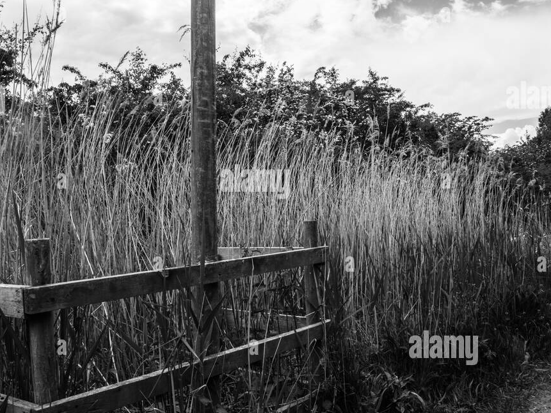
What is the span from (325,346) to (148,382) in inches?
47.0

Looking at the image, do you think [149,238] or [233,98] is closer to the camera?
[149,238]

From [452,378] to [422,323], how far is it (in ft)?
1.41

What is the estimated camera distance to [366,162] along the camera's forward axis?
5.58 metres

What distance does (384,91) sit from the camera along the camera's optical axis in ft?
38.2

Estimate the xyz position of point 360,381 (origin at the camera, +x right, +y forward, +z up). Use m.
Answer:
(0.44, 3.03, -0.91)

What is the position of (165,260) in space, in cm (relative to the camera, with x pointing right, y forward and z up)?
(-61, 322, -30)

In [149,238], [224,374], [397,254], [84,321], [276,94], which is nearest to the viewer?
[84,321]

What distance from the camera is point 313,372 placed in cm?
298

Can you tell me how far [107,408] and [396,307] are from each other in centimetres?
249

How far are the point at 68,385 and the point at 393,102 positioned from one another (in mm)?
9945

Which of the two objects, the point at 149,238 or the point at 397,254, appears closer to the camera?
the point at 149,238

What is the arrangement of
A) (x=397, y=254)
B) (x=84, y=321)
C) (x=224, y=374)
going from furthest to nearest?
1. (x=397, y=254)
2. (x=224, y=374)
3. (x=84, y=321)

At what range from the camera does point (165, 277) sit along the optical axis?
2.25 meters

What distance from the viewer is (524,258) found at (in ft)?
19.5

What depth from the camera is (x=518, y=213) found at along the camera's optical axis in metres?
7.30

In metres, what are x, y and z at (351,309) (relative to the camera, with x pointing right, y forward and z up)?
(0.49, 3.80, -0.67)

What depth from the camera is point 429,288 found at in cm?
416

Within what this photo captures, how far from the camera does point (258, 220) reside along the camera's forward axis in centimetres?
410

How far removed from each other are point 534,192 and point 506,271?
499cm

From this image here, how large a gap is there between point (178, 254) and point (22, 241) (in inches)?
56.0

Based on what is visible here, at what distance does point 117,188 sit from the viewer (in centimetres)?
302
